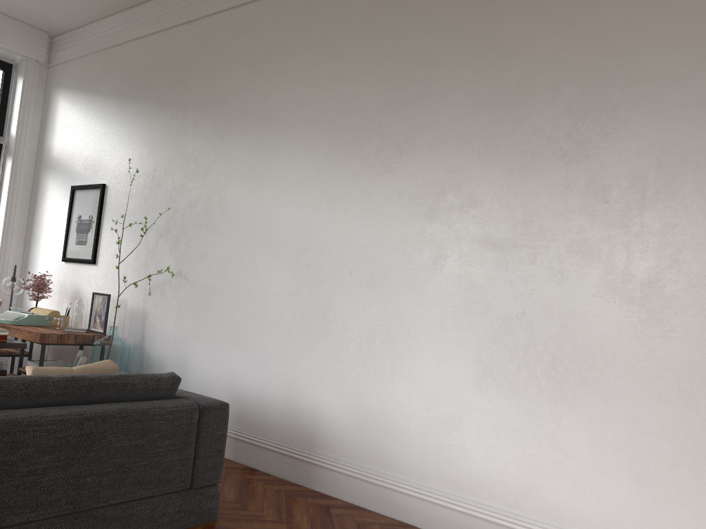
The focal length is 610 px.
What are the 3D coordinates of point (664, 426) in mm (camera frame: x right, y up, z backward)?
(1468, -699, -2882)

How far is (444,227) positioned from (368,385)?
1.12 metres

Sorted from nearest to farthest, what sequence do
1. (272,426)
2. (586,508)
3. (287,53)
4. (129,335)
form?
(586,508) → (272,426) → (287,53) → (129,335)

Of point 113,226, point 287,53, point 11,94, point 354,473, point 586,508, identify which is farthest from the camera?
point 11,94

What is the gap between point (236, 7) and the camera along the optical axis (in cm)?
516

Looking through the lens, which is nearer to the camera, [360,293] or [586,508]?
[586,508]

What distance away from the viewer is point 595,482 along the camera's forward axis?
3.04 metres

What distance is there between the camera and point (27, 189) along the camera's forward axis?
7.08 m

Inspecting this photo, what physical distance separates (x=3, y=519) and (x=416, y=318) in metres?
2.34

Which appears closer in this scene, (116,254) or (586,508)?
(586,508)

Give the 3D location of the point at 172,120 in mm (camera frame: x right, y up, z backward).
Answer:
(-1647, 1436, -5563)

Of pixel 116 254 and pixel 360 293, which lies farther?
pixel 116 254

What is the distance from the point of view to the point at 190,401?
10.6 feet

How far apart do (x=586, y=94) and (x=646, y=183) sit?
1.98 feet

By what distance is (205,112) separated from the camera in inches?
208

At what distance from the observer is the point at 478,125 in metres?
3.65

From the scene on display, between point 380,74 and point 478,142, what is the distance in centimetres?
96

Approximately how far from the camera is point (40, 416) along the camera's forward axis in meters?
2.59

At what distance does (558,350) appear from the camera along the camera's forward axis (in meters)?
3.22

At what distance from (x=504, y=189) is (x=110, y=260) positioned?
4.06 metres

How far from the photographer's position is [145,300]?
217 inches

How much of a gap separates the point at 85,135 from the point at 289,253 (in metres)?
3.40

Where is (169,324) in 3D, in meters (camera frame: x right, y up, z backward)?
(-1.58, -0.41, -5.27)
